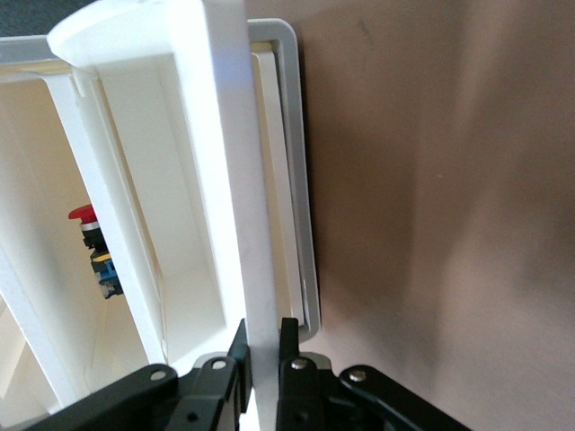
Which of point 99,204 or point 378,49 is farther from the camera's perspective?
point 99,204

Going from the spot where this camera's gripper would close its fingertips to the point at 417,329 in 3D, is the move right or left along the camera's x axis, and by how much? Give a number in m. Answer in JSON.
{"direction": "right", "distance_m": 0.083}

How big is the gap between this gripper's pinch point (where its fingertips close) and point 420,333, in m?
0.090

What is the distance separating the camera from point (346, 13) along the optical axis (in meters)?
0.192

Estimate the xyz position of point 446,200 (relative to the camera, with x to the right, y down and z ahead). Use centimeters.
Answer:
(7.0, -0.8, 15.5)

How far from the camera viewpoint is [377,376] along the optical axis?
110mm

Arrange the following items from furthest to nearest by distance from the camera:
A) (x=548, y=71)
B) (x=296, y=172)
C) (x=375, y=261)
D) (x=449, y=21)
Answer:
1. (x=296, y=172)
2. (x=375, y=261)
3. (x=449, y=21)
4. (x=548, y=71)

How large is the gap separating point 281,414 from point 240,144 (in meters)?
0.079

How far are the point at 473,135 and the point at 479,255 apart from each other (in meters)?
0.050

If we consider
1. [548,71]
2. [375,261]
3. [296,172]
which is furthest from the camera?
[296,172]

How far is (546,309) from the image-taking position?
0.123 metres

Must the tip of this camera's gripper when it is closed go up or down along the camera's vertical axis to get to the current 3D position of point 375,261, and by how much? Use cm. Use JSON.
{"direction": "up", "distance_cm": 3.5}

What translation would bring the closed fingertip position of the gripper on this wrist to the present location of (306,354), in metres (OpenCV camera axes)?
(0.017, -0.009, -0.027)

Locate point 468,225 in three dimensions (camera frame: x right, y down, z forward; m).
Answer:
(0.076, 0.003, 0.147)

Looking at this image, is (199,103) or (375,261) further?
(375,261)

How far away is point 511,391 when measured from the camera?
0.146 meters

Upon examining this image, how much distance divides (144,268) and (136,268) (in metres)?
0.023

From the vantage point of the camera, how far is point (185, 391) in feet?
0.364

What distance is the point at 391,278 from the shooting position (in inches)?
8.38

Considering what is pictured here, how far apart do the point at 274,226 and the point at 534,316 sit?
0.710ft

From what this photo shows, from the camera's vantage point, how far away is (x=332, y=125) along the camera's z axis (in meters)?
0.236

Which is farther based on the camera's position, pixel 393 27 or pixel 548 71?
pixel 393 27

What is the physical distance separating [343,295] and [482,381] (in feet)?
0.433

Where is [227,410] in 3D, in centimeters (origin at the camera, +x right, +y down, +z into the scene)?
(-1.8, 5.4, 9.8)

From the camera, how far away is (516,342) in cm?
13.8

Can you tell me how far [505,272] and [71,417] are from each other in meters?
0.153

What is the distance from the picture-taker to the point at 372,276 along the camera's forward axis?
233 millimetres
